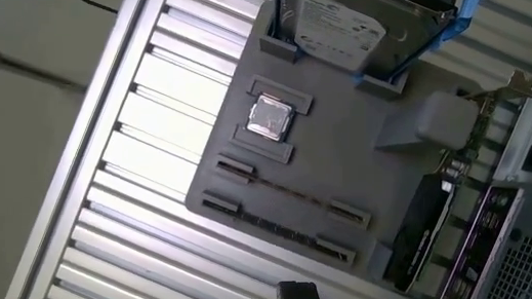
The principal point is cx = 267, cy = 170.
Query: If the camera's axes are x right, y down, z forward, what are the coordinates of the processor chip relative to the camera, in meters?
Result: [0.003, -0.047, 0.357]
